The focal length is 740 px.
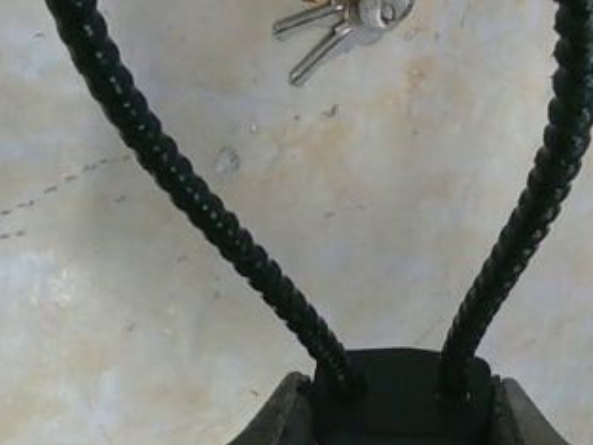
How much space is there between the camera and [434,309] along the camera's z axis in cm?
32.3

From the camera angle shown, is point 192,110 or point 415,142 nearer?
point 192,110

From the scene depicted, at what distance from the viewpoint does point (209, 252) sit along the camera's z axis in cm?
25.0

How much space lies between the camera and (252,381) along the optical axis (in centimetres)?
27.5

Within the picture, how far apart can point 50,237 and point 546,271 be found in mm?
245

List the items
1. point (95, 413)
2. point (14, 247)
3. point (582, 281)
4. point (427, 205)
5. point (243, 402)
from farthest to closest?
point (582, 281)
point (427, 205)
point (243, 402)
point (95, 413)
point (14, 247)

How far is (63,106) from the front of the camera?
0.696 ft

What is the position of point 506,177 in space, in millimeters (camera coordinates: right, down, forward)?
(94, -20, 326)

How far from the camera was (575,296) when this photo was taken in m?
0.388

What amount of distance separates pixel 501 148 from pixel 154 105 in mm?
158

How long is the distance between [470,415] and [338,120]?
155 millimetres

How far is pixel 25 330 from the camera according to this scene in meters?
0.222

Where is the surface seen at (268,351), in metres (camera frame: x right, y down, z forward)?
(-0.010, 0.048, 0.275)

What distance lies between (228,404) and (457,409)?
0.512 feet

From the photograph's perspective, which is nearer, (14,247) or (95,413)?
(14,247)

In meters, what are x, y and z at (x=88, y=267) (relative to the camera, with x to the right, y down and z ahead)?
(-0.061, 0.014, 0.228)

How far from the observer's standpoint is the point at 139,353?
0.803 feet

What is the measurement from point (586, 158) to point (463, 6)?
4.72 inches

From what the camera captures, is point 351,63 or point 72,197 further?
point 351,63

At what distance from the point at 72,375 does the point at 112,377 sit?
13mm

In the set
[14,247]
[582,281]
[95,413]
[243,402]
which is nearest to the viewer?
[14,247]

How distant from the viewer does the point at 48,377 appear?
23.0cm

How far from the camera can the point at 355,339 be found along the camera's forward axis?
0.985ft
